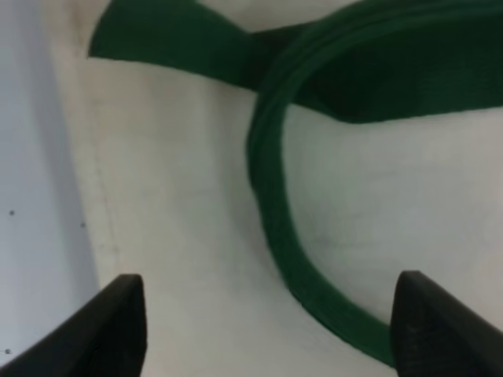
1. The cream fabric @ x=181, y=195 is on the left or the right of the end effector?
left
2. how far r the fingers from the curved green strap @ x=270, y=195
9.7 cm
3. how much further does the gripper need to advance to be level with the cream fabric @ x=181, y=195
9.9 cm
